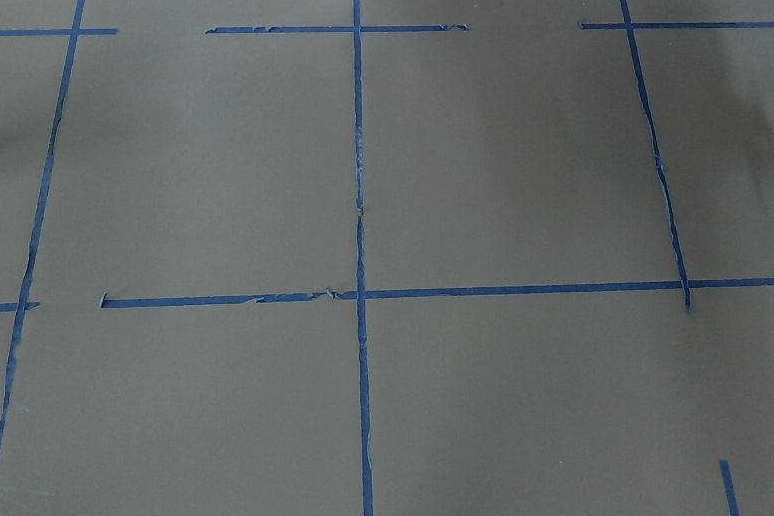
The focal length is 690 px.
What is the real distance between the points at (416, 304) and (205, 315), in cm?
24.9
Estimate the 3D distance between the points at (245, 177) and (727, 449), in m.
0.66
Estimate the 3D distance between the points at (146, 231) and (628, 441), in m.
0.62
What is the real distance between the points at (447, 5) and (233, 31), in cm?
31.2
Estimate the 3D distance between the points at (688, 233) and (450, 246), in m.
0.31
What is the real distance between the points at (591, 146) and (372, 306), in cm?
36.9
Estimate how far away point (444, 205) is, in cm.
89.3
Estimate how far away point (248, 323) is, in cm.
81.6
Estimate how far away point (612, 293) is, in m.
0.85
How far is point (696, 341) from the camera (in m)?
0.83
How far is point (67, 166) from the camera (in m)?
0.89
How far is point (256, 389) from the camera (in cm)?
78.4
